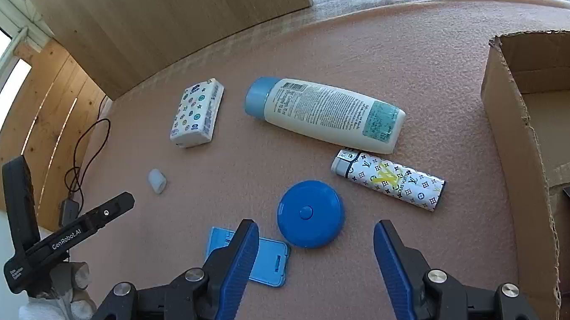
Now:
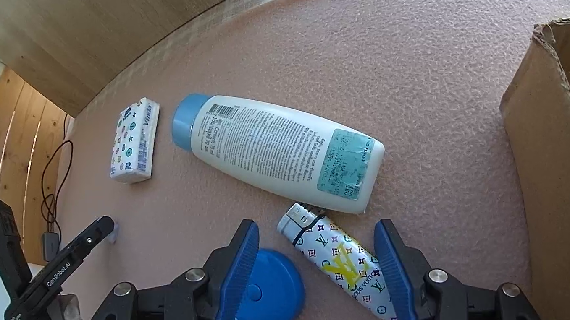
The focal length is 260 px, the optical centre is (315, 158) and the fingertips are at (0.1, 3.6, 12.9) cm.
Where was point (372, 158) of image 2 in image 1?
[398, 118]
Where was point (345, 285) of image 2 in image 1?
[391, 188]
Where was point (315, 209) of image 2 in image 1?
[358, 151]
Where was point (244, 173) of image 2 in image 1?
[308, 127]
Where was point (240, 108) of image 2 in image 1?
[308, 86]
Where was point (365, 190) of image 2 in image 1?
[392, 138]
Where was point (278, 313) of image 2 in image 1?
[323, 229]
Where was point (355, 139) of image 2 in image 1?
[388, 106]
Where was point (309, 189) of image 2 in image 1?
[356, 135]
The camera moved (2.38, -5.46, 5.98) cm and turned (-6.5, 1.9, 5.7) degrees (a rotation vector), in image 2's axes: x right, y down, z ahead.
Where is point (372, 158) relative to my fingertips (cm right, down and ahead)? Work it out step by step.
Same point in image 1: (398, 118)
Lens distortion: small
Without the rotation = (398, 118) rotated by (6.5, -1.9, -5.7) degrees = (385, 80)
Shift in y = 80 - 158 = -78 px
Pixels from centre = 80 - 158 = -78 px
Depth = (focal length * move down - pixels from centre * move ahead) / shift = (260 * (-5.46) - (-78) * 5.98) / (-78) = (-1419.6 - (-466.44)) / (-78) = -953.16 / (-78) = 12.2 cm
Right of the camera = (x - centre x) * depth / focal length = (372 - 315) * 12.2 / 260 = 2.7 cm
Down from the camera = (y - centre y) * depth / focal length = (158 - 158) * 12.2 / 260 = 0.0 cm
From the fingertips = (right, down, depth) - fingertips = (2.7, 0.0, 12.2) - (0.1, 3.6, 12.9) = (2.6, -3.6, -0.7) cm
Between the fingers? no
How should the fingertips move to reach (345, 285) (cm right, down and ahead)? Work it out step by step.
Same point in image 1: (391, 188)
Lens distortion: too large to triangulate
Depth ~ 11.0 cm
Right of the camera ~ 1.4 cm
Down from the camera ~ 6.0 cm
From the fingertips = (right, down, depth) - fingertips = (1.4, 6.0, 11.0) - (0.1, 3.6, 12.9) = (1.3, 2.4, -1.9) cm
Between the fingers? maybe
